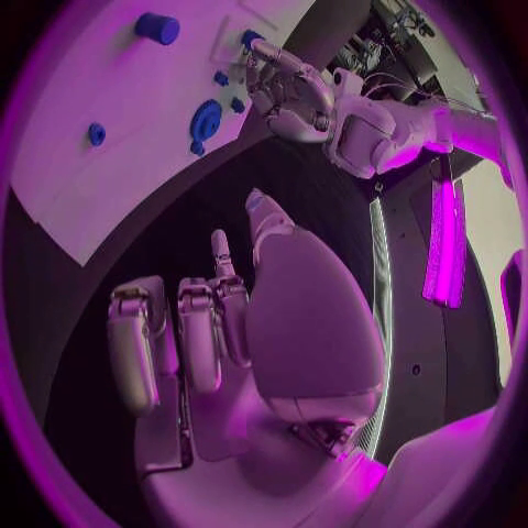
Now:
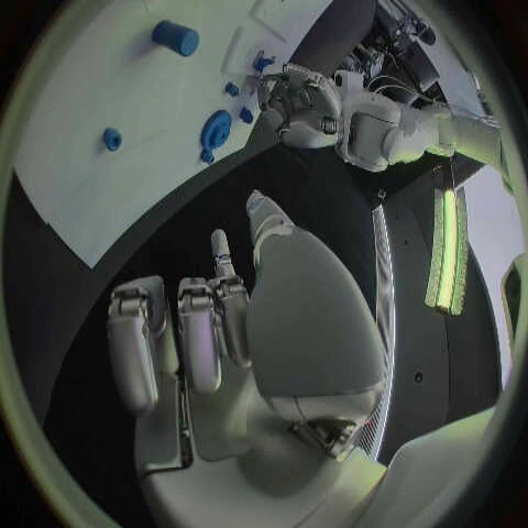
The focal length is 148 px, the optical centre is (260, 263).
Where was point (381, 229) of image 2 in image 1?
[377, 220]
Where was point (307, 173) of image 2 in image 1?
[303, 165]
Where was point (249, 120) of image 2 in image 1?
[240, 110]
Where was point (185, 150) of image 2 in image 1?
[174, 142]
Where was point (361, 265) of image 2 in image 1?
[359, 259]
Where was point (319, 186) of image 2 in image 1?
[315, 178]
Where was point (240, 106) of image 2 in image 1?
[230, 95]
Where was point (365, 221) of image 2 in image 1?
[363, 214]
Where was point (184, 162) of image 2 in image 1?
[174, 154]
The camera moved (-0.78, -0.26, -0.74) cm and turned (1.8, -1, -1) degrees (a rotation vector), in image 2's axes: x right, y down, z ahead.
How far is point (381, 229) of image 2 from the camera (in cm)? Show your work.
In image 1: (377, 220)
Lens distortion: too large to triangulate
Depth ≈ 171.4 cm
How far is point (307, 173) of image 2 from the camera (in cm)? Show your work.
In image 1: (303, 165)
Lens distortion: too large to triangulate
Depth ≈ 122.8 cm
